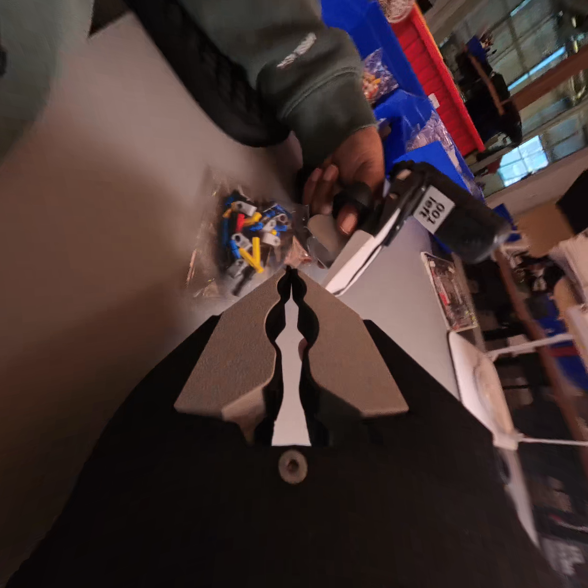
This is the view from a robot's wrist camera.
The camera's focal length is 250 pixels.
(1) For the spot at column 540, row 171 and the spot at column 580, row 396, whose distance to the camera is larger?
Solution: the spot at column 540, row 171
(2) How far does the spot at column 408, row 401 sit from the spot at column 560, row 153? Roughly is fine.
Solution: ~721 cm
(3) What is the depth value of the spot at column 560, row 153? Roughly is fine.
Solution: ~460 cm
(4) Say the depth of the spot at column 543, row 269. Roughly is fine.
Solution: ~155 cm
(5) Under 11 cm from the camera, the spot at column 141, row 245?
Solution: no
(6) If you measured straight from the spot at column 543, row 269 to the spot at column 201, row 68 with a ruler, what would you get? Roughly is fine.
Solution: ~212 cm
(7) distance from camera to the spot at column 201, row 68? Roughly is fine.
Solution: ~21 cm
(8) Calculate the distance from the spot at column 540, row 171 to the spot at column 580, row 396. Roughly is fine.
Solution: ~443 cm
